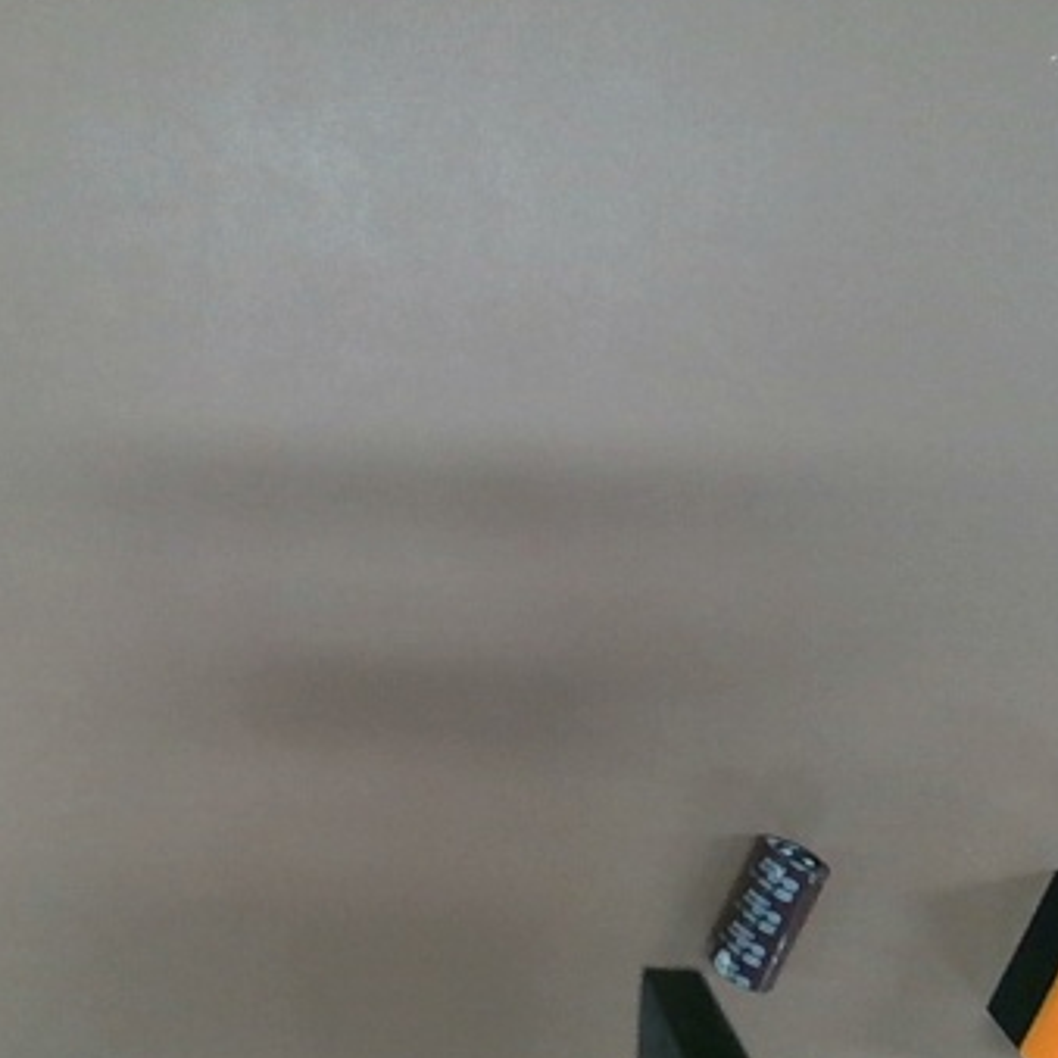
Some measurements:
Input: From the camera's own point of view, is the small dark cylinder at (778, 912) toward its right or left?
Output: Right.
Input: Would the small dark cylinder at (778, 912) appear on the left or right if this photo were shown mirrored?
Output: Left.
